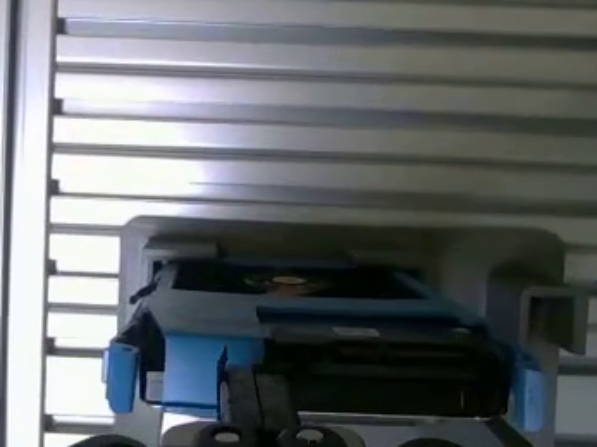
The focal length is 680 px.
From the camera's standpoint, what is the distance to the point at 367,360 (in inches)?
7.37

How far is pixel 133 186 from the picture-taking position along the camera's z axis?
328 mm

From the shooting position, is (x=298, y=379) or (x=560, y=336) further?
(x=560, y=336)

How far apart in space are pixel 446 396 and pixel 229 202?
6.74 inches

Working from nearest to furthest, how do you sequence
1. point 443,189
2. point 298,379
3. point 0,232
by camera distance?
point 298,379
point 0,232
point 443,189

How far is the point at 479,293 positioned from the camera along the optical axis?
13.71 inches

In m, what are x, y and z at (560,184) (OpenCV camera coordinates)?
(0.128, -0.020, 0.354)

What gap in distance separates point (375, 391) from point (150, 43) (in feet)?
0.696

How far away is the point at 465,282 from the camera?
1.141ft

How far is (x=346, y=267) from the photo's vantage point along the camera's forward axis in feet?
1.049

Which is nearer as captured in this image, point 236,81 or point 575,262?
point 236,81

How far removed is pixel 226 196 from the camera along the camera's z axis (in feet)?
1.096

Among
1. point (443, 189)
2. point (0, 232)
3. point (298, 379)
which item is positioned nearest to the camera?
point (298, 379)

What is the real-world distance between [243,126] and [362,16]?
80 mm

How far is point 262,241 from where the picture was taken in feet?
1.105

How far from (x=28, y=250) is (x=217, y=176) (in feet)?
0.335

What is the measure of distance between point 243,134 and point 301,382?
17.6cm

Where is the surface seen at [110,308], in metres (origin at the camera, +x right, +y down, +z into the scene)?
(-0.095, 0.043, 0.333)

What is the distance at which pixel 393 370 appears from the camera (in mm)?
188

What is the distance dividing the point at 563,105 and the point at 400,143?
3.27 inches

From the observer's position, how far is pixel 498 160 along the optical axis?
34.9 cm

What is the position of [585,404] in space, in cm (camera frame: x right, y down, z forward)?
(14.2, 9.0, 36.6)
